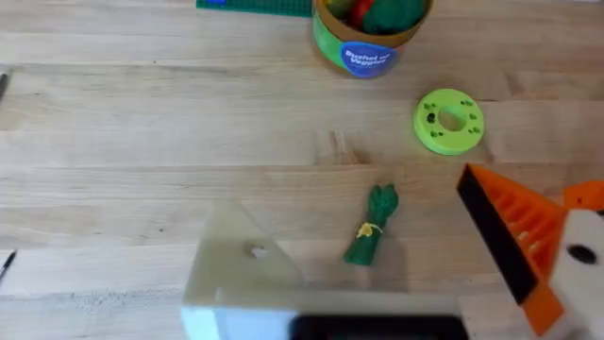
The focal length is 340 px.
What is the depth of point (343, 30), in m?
0.38
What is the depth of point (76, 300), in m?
0.36
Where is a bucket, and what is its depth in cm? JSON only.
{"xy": [360, 53], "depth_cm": 40.6}
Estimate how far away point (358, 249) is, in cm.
37.9
